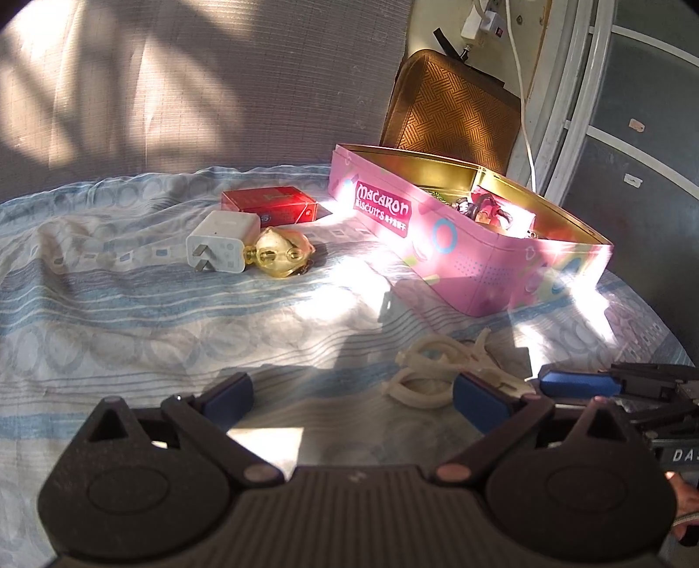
<question>Is point (158, 195) in front of point (515, 252), as seen from the camera? Write 1 for yes and 0 for no.</question>
<answer>0</answer>
<question>Is point (433, 54) in front of point (495, 157), as seen from the camera? Write 1 for yes and 0 for no.</question>
<answer>1</answer>
<question>Is point (608, 386) in front of point (449, 30), as seen from the camera? Write 1 for yes and 0 for no.</question>
<answer>1</answer>
<question>From this vantage point, how far off is point (617, 299)?</question>
<answer>Point (617, 299) appears at a camera distance of 36.3 cm.</answer>
<question>How far would I have to move to get from point (433, 54) to point (608, 386) in a straight line?</question>
<answer>Straight-line distance, point (433, 54) to point (608, 386): 50.7 cm.</answer>
<question>Please compute the straight-line distance between point (617, 299) and point (495, 157).</question>
<answer>Going straight from point (617, 299) to point (495, 157) covers 39.9 cm.</answer>
